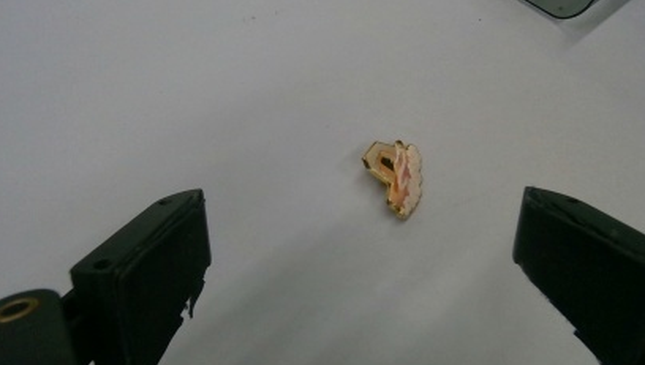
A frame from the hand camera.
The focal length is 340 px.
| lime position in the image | Lime not found |
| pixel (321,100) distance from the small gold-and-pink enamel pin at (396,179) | 0.062 m |
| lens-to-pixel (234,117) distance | 0.174 m |
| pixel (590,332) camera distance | 0.072 m |
